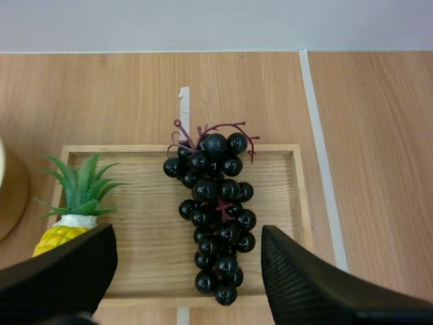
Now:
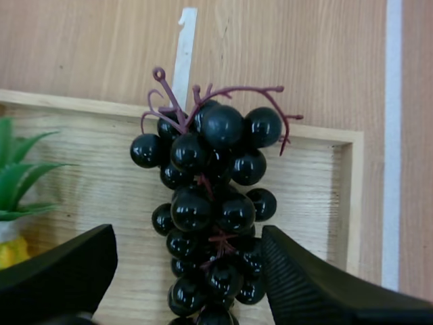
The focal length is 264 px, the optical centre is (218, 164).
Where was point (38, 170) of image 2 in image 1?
[108, 186]
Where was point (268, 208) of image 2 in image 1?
[249, 192]
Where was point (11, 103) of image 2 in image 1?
[83, 152]
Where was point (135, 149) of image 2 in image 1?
[166, 166]
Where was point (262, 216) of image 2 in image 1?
[245, 197]
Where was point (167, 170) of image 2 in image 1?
[186, 177]
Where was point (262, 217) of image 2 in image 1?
[245, 198]
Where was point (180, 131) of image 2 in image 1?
[192, 152]
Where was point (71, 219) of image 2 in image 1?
[123, 221]
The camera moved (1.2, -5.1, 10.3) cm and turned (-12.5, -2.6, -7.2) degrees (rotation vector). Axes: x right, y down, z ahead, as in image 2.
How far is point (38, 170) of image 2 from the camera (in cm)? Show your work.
In image 1: (108, 186)
Lens distortion: small
With the camera's turn undone = (108, 186) rotated by (12.5, 2.6, 7.2) degrees = (122, 115)
Parallax in x = 122 − 38 = 84 px
Pixels from centre = 122 − 218 = -96 px
Depth = (focal length × move right − pixels from centre × move ahead) / parallax = (264 × 1.2 − (-96) × 10.3) / 84 = (316.8 − (-988.8)) / 84 = 1305.6 / 84 = 15.5 cm
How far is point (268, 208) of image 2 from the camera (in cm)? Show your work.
In image 1: (249, 192)
Lens distortion: small
With the camera's turn undone = (249, 192) rotated by (12.5, 2.6, 7.2) degrees = (261, 139)
Parallax in y = 139 − 208 = -69 px
Pixels from centre = 139 − 164 = -25 px
Depth = (focal length × move down − pixels from centre × move ahead) / parallax = (264 × (-5.1) − (-25) × 10.3) / (-69) = (-1346.4 − (-257.5)) / (-69) = -1088.9 / (-69) = 15.8 cm
